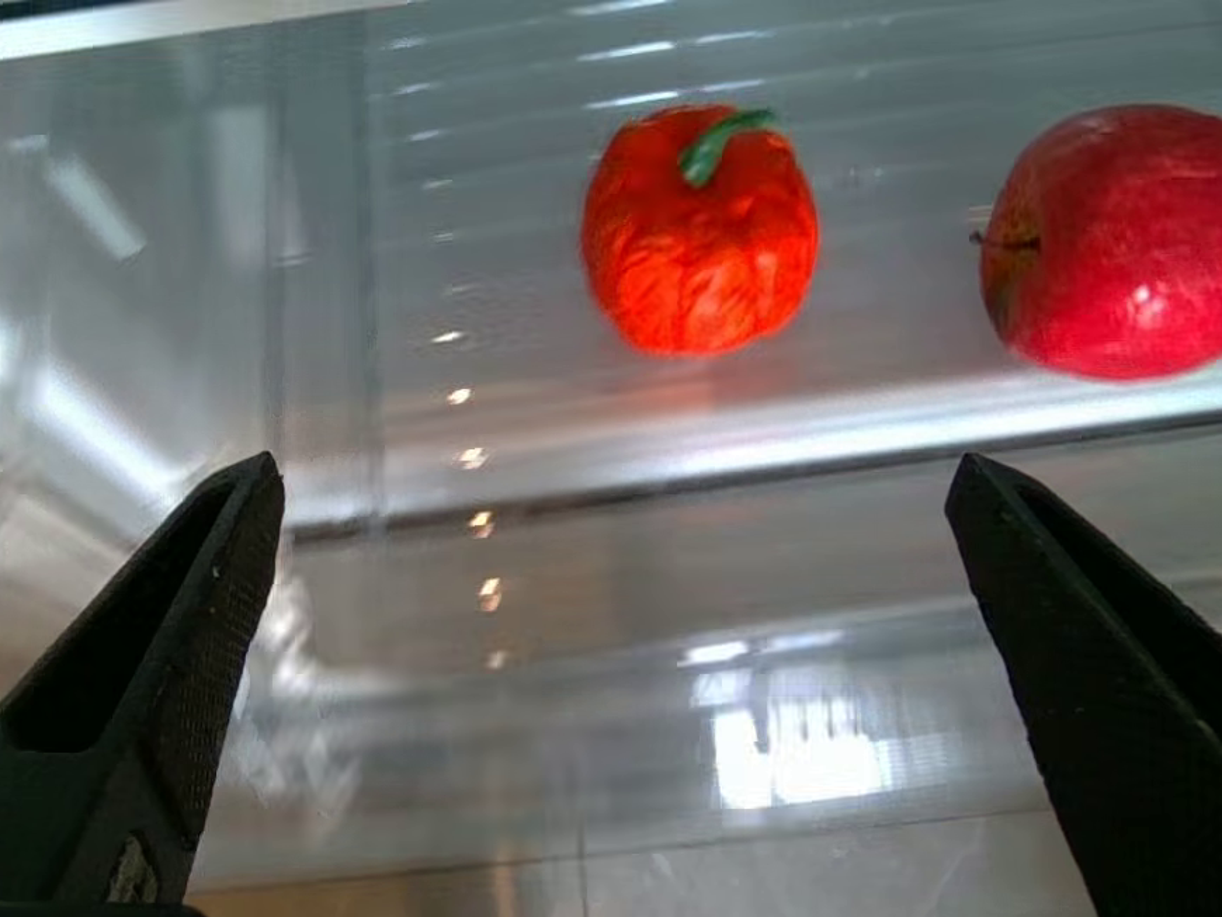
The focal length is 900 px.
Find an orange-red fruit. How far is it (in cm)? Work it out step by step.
Position in the image: (700, 232)
Edge pixels: (676, 111), (722, 354)
Apparent size = sqrt((722 - 676)^2 + (354 - 111)^2) = 247 px
Actual size: about 7.7 cm
Distance from the camera = focal length * actual size / apparent size = 900 * 7.7 / 247 = 28.1 cm
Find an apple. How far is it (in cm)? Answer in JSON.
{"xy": [1144, 239], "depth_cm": 24.2}
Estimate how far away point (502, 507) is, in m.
0.35
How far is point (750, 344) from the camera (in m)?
0.31
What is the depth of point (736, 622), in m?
0.33
